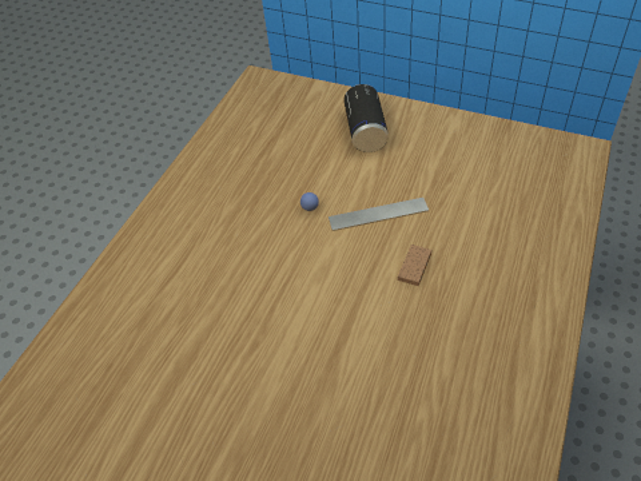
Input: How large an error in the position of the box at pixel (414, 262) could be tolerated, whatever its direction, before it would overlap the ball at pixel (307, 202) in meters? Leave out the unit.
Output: 0.172
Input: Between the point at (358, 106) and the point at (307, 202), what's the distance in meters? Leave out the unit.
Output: 0.218
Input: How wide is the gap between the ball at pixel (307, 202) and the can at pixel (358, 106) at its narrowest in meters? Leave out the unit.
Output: 0.132
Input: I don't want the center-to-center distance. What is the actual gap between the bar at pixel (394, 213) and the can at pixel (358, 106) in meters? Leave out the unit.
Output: 0.130
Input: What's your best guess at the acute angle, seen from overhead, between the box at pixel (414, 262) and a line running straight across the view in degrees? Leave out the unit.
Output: 67
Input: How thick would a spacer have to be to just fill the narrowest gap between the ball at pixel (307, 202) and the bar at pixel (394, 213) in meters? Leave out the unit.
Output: 0.025
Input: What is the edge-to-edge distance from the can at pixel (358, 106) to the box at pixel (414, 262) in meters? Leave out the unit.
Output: 0.228
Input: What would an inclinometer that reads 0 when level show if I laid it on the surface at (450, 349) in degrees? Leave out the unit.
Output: 0
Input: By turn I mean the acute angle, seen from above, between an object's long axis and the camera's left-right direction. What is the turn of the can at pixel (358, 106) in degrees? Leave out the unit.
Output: 84
